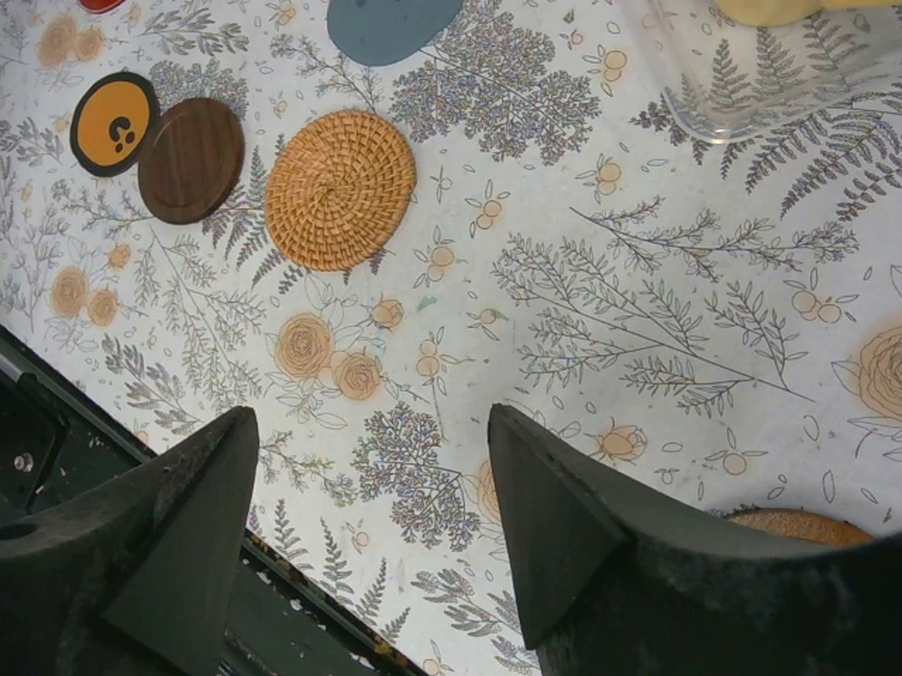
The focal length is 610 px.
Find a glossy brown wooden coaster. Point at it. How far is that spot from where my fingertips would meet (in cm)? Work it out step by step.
Where the fingertips would meet: at (371, 420), depth ≈ 14.9 cm
Glossy brown wooden coaster: at (192, 154), depth ≈ 41.6 cm
Ahead = object depth − fingertip depth = 41.6 − 14.9 = 26.7 cm
Right of the fingertips ≈ -12.4 cm
Down from the fingertips ≈ -14.9 cm
Straight-line distance = √(ahead² + right² + down²) = √(26.7² + (-12.4)² + (-14.9)²) = 33.0 cm
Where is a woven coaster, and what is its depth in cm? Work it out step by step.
Pixel: (341, 176)
Opposite edges: (299, 262), (378, 117)
Apparent size = √((378 − 299)² + (262 − 117)²) = 165 px
Actual size ≈ 9.7 cm
Distance from the camera = focal length × actual size ÷ apparent size = 610 × 9.7 ÷ 165 = 35.9 cm
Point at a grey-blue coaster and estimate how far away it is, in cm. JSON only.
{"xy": [379, 28], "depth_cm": 37.1}
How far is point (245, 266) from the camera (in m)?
0.393
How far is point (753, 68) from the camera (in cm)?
28.3
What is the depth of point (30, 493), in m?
0.441
